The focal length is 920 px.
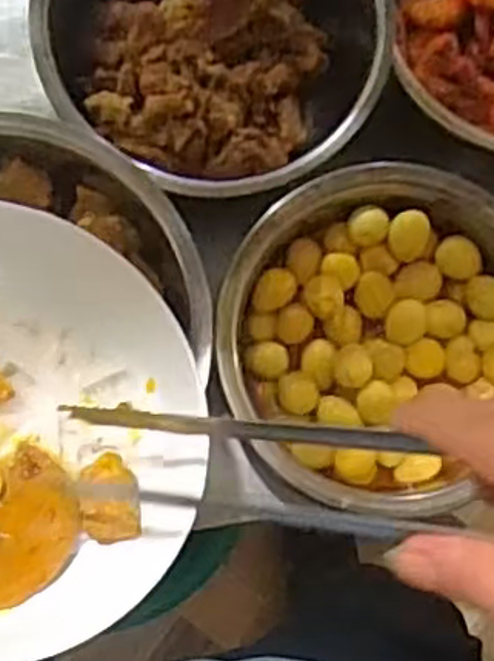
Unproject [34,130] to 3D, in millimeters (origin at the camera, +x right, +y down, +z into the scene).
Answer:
(-119, -110, 527)

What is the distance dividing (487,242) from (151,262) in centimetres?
19.4

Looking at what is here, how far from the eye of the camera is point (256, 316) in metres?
0.538

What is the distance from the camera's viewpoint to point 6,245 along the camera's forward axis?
0.425 metres

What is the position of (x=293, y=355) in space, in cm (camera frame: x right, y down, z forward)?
(2.7, 1.6, 54.6)

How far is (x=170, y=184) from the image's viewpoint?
53.5 centimetres

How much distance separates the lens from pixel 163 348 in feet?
1.411

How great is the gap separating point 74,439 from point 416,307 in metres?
0.222

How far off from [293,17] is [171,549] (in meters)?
0.358

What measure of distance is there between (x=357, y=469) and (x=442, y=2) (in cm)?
30.2

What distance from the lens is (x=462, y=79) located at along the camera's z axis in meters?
0.600

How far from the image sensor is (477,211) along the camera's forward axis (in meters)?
0.538

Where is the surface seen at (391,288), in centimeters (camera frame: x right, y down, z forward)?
(8.3, -2.2, 55.0)

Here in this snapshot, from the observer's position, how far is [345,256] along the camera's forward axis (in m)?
0.552

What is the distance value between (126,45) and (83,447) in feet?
0.886

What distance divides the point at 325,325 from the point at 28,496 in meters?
0.213

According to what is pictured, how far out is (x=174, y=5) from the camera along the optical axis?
58.5cm

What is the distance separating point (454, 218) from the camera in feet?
1.783
